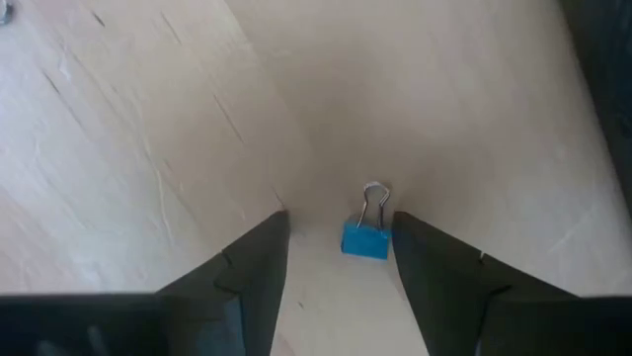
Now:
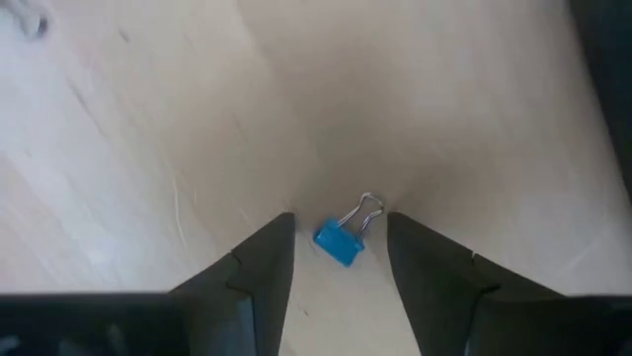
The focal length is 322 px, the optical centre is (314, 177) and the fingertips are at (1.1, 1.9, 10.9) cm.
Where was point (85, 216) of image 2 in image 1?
[63, 212]
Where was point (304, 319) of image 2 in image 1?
[302, 313]
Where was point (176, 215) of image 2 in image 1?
[162, 209]
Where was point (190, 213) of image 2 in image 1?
[177, 206]
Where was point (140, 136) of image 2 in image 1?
[121, 126]
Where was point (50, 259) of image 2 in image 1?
[28, 260]
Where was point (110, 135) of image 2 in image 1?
[87, 125]
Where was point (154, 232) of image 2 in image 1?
[139, 228]
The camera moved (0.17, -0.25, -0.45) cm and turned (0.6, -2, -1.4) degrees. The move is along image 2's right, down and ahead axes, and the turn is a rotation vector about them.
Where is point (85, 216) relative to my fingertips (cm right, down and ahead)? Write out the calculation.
In image 1: (63, 212)
Lens distortion: small
Corrected for the turn = (63, 212) rotated by (-0.6, 2, 1.4) degrees = (80, 209)
Disparity in y = 209 - 216 = -7 px, too small to triangulate
Estimated depth ≈ 10.5 cm
Right of the camera = (x - centre x) * depth / focal length = (85 - 314) * 10.5 / 322 = -7.5 cm
Down from the camera = (y - centre y) * depth / focal length = (216 - 177) * 10.5 / 322 = 1.3 cm
From the fingertips = (right, down, depth) - fingertips = (-7.5, 1.3, 10.5) - (1.1, 1.9, 10.9) = (-8.6, -0.6, -0.4) cm
Between the fingers? no
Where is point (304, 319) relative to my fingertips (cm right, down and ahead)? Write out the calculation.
In image 1: (302, 313)
Lens distortion: small
Corrected for the turn = (302, 313) rotated by (-0.6, 2, 1.4) degrees = (310, 317)
Disparity in x = 310 - 304 = 6 px, too small to triangulate
Estimated depth ≈ 11.4 cm
Right of the camera = (x - centre x) * depth / focal length = (304 - 314) * 11.4 / 322 = -0.4 cm
Down from the camera = (y - centre y) * depth / focal length = (319 - 177) * 11.4 / 322 = 5.0 cm
From the fingertips = (right, down, depth) - fingertips = (-0.4, 5.0, 11.4) - (1.1, 1.9, 10.9) = (-1.5, 3.1, 0.5) cm
Between the fingers? no
